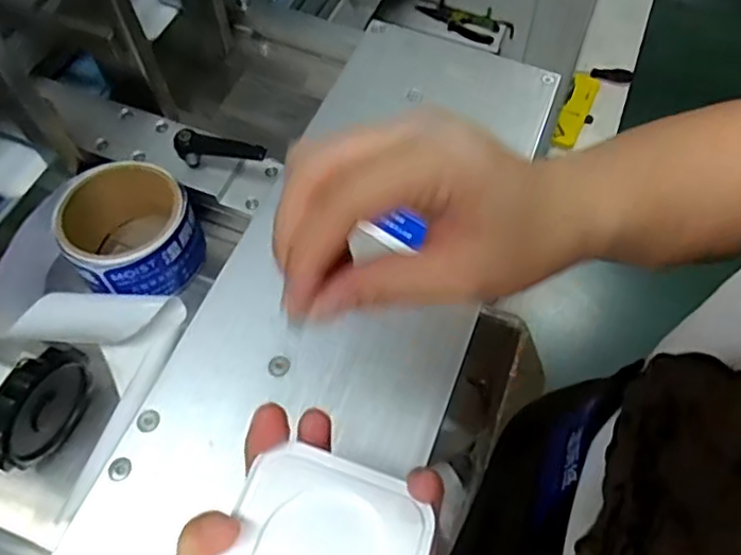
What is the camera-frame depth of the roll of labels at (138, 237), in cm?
49.1
